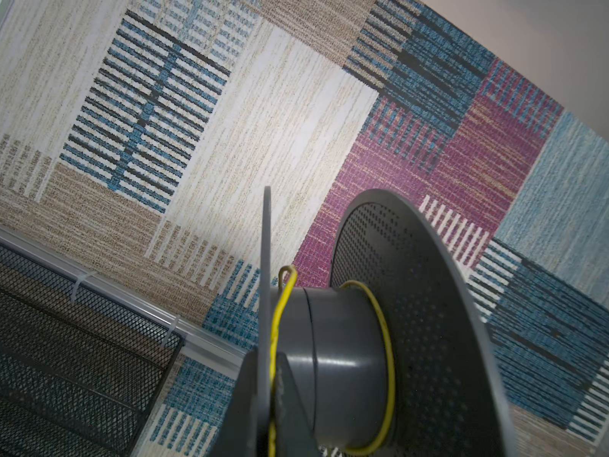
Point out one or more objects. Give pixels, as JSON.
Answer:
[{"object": "yellow cable", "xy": [388, 340]}, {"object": "hub", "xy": [345, 347]}]

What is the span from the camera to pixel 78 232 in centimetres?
32.5

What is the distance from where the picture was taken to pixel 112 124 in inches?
12.56

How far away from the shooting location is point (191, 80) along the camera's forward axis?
0.34m

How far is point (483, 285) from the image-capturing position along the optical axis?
0.48 metres

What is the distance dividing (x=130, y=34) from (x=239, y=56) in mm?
151

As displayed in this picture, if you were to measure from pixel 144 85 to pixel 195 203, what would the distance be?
0.17 meters

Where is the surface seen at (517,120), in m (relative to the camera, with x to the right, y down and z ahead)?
(0.327, -0.158, 0.447)

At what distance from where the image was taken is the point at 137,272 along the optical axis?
35.1 centimetres

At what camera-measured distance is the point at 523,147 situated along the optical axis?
0.46 meters

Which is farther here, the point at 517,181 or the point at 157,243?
the point at 517,181

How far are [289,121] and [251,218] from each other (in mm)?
145

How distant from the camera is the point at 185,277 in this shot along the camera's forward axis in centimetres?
36.8

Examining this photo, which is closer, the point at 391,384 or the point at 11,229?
the point at 391,384

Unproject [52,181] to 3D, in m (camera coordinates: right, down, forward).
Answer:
(-0.352, -0.061, 0.309)

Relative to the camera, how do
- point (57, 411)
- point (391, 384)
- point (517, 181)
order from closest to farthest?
point (391, 384), point (57, 411), point (517, 181)

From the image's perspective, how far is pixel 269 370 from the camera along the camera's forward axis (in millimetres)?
74

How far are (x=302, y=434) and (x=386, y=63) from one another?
44.1cm
